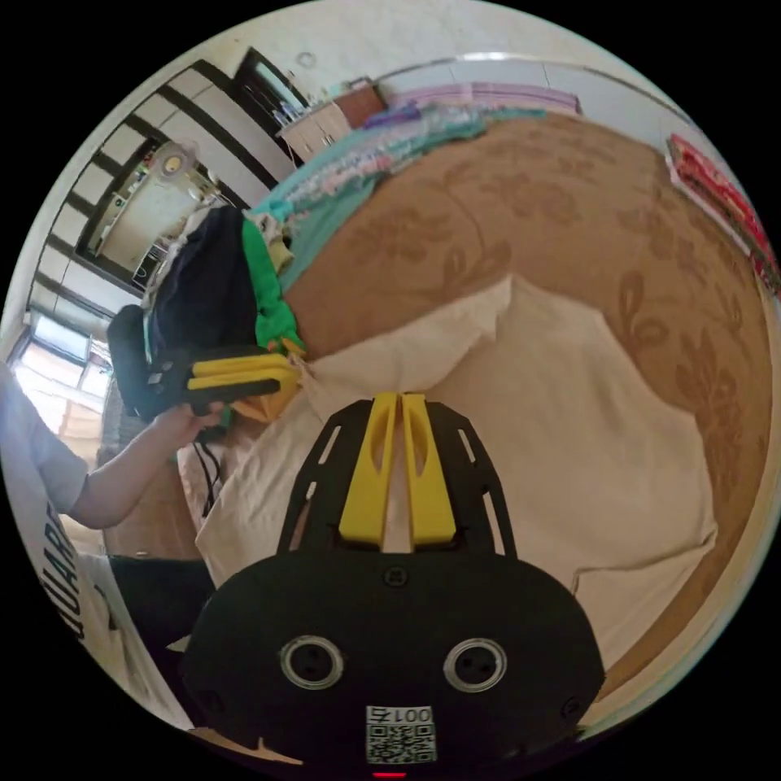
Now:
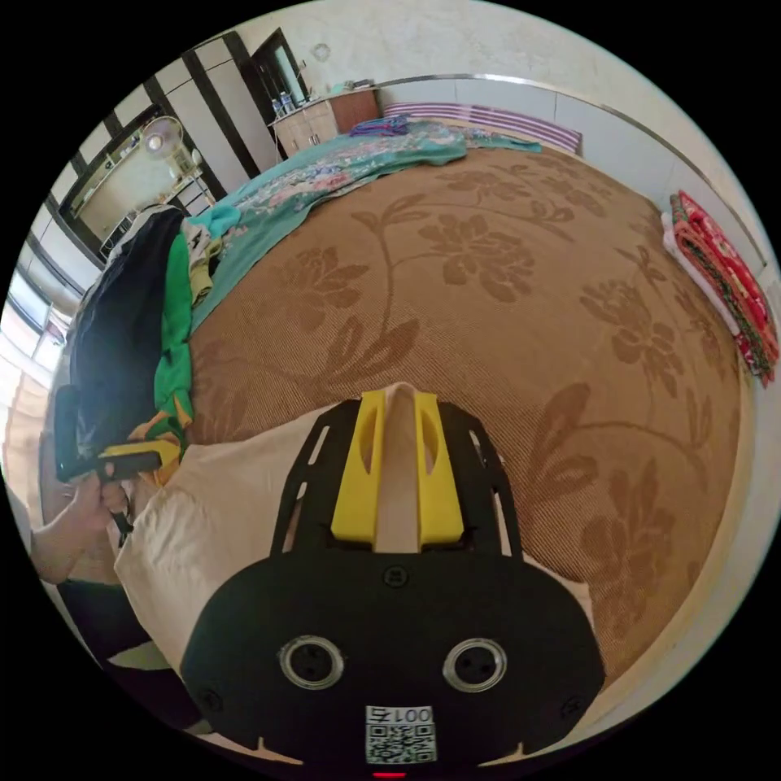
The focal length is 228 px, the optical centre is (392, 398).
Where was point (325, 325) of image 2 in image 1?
[431, 254]
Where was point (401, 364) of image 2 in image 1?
[508, 267]
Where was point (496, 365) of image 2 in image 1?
[575, 263]
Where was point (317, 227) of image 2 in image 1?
[387, 196]
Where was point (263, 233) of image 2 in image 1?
[332, 209]
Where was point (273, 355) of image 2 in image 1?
[388, 283]
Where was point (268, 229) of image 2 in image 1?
[337, 206]
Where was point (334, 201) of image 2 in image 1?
[393, 176]
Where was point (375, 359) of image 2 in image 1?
[485, 268]
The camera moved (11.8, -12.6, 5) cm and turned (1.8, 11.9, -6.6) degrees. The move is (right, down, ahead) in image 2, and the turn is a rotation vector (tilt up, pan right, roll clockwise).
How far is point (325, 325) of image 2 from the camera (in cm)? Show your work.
Match in image 1: (431, 254)
Lens distortion: too large to triangulate
Depth by eye ≈ 31.3 cm
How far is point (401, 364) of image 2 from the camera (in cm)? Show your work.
Match in image 1: (508, 267)
Lens distortion: too large to triangulate
Depth by eye ≈ 27.0 cm
